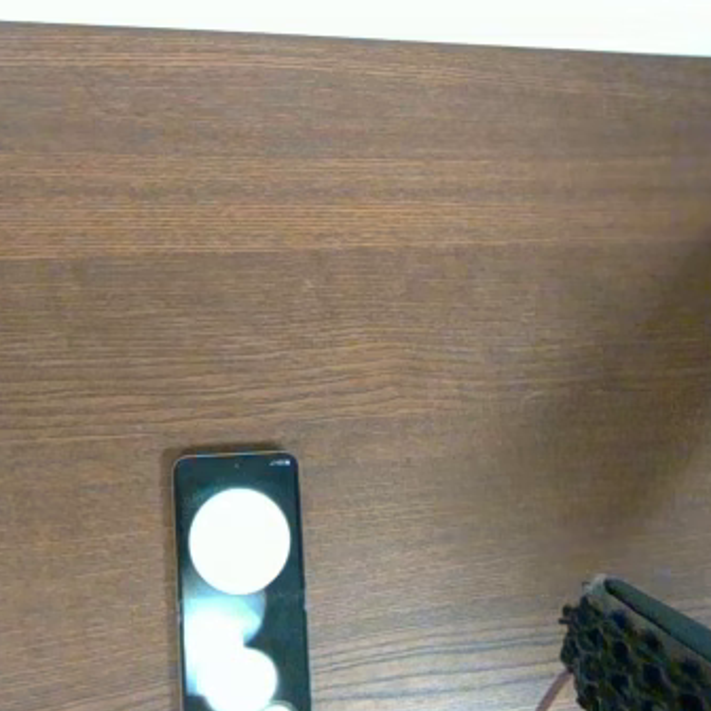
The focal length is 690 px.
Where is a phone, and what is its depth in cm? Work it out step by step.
Location: (238, 511)
Opposite edges: (181, 604), (303, 597)
Span in the image = √((303 − 181)² + (604 − 597)²) = 122 px
Actual span ≈ 6.8 cm
Depth = focal length × actual span ÷ span in the image = 690 × 6.8 ÷ 122 = 38.5 cm
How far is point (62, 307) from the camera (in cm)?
38.7
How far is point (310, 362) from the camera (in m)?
0.413
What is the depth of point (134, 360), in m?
0.390
